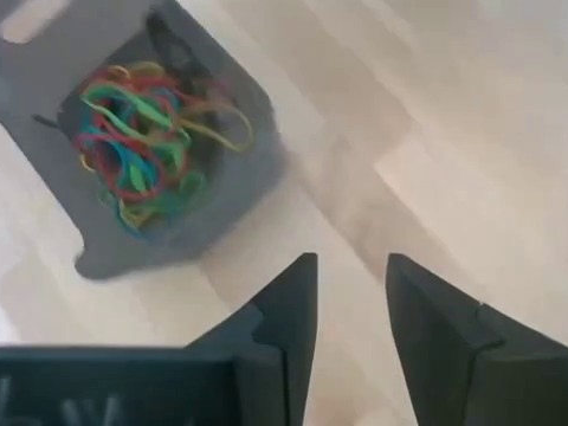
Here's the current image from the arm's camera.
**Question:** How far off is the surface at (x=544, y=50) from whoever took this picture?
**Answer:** Approx. 25 cm.

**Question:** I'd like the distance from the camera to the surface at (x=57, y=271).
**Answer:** Approx. 30 cm.

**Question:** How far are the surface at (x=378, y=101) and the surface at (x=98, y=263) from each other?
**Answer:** Approx. 21 cm.

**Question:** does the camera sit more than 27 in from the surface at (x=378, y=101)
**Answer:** No.

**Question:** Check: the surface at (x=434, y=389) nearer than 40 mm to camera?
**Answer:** No.

